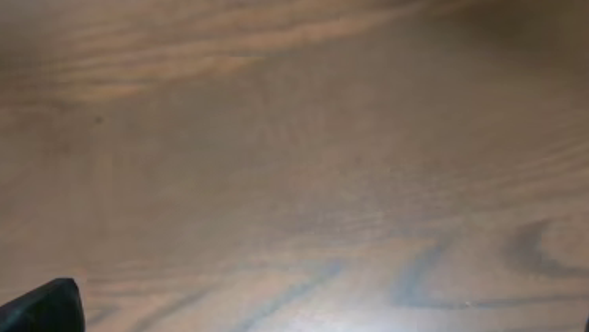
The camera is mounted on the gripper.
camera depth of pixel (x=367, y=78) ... 41.5 cm
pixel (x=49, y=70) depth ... 48.6 cm
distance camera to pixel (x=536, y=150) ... 37.7 cm
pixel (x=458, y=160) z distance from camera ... 39.1 cm
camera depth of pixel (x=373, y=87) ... 41.3 cm
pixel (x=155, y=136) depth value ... 45.4 cm
